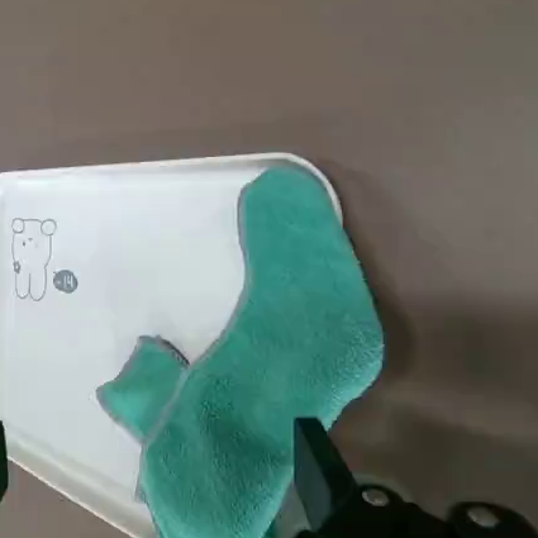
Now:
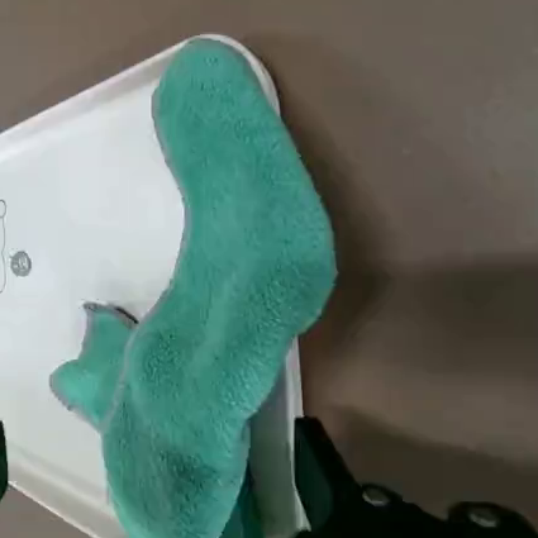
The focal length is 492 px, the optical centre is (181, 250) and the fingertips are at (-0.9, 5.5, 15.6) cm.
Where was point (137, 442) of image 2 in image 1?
[186, 460]
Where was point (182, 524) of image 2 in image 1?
[238, 532]
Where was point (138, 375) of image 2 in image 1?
[194, 408]
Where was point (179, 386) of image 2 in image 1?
[235, 425]
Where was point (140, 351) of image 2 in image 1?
[195, 388]
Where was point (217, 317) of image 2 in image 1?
[275, 378]
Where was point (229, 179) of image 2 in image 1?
[300, 277]
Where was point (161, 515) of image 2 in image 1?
[214, 522]
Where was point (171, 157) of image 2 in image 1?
[247, 244]
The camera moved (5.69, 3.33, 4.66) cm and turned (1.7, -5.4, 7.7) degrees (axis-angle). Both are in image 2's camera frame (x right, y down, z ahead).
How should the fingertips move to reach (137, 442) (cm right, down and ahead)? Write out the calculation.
Same point in image 1: (186, 460)
Lens distortion: small
Corrected for the turn = (186, 460) rotated by (-1.7, 5.4, -7.7) degrees = (263, 473)
Parallax in x = 263 - 137 = 126 px
Pixels from centre = 263 - 181 = 82 px
Depth = (focal length * move right - pixels from centre * move ahead) / parallax = (492 * 5.69 - 82 * 4.66) / 126 = (2799.48 - 382.12) / 126 = 2417.36 / 126 = 19.2 cm
Right of the camera = (x - centre x) * depth / focal length = (137 - 181) * 19.2 / 492 = -1.7 cm
Down from the camera = (y - centre y) * depth / focal length = (442 - 250) * 19.2 / 492 = 7.5 cm
Offset = (right, down, depth) - fingertips = (-1.7, 7.5, 19.2) - (-0.9, 5.5, 15.6) = (-0.8, 2.0, 3.6) cm
Would closing now pinch that exact spot? no
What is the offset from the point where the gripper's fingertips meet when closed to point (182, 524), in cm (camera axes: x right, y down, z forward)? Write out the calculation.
Same point in image 1: (238, 532)
Lens distortion: small
Corrected for the turn = (238, 532) rotated by (-1.7, 5.4, -7.7) degrees = (327, 544)
Parallax in x = 327 - 182 = 145 px
Pixels from centre = 327 - 181 = 146 px
Depth = (focal length * move right - pixels from centre * move ahead) / parallax = (492 * 5.69 - 146 * 4.66) / 145 = (2799.48 - 680.36) / 145 = 2119.12 / 145 = 14.6 cm
Right of the camera = (x - centre x) * depth / focal length = (182 - 181) * 14.6 / 492 = 0.0 cm
Down from the camera = (y - centre y) * depth / focal length = (524 - 250) * 14.6 / 492 = 8.1 cm
Offset = (right, down, depth) - fingertips = (0.0, 8.1, 14.6) - (-0.9, 5.5, 15.6) = (0.9, 2.6, -1.0) cm
Would closing now pinch that exact spot? no
